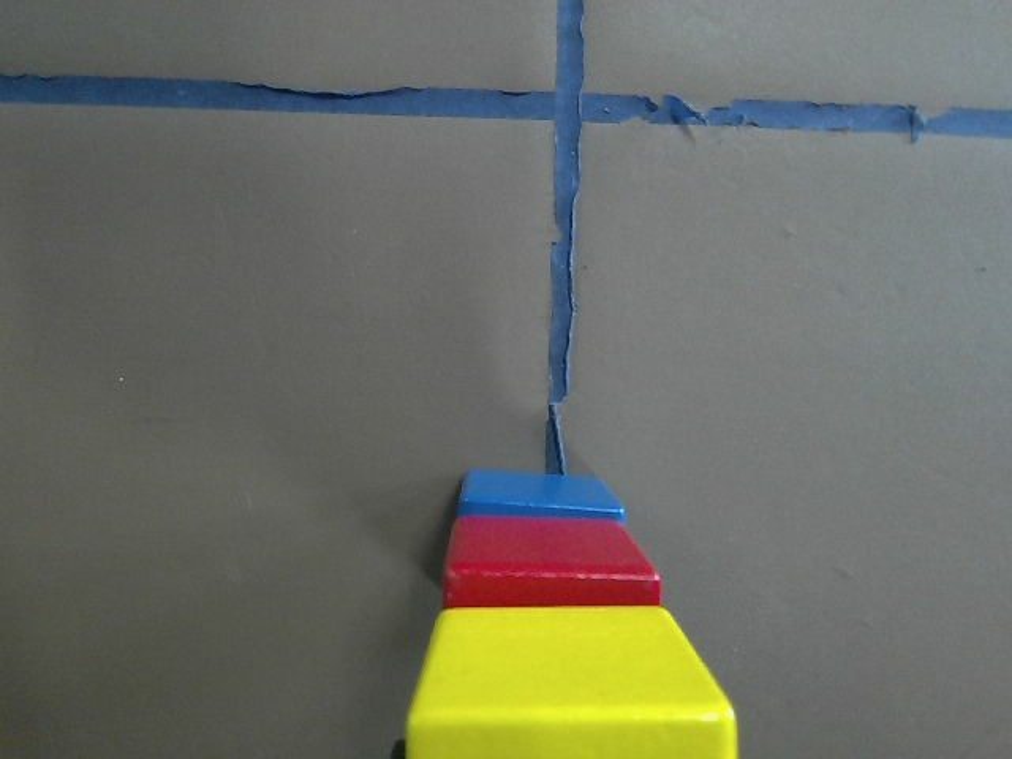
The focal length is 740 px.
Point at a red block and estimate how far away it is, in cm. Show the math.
Pixel: (503, 560)
Opposite edges: (446, 562), (646, 559)
Span in pixels = sqrt((646 - 446)^2 + (562 - 559)^2) = 200 px
Real span: about 4.9 cm
Depth = focal length * real span / span in pixels = 740 * 4.9 / 200 = 18.1 cm
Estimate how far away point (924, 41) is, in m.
0.264
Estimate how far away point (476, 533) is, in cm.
19.8
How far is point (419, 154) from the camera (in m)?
0.261
